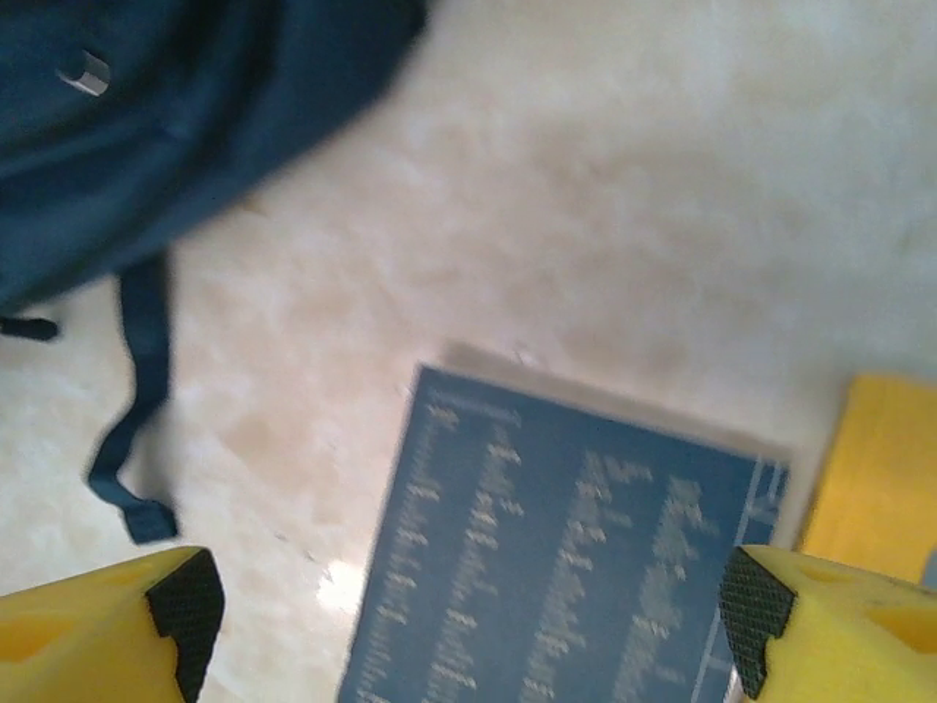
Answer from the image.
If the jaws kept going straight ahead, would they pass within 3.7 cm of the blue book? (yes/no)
no

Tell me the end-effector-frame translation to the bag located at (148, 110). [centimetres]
Estimate: 11.5 cm left, 6.3 cm up and 15.4 cm forward.

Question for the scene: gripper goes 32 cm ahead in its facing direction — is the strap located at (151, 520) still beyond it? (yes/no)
no

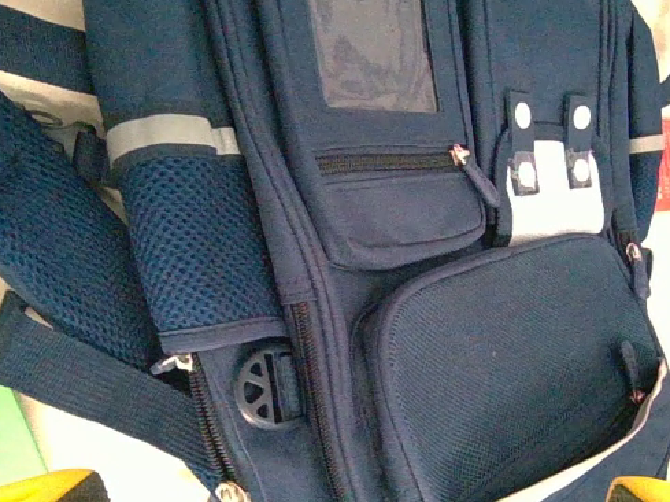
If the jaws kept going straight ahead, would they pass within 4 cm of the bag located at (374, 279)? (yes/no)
yes

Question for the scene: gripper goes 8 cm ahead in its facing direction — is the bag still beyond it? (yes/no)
yes

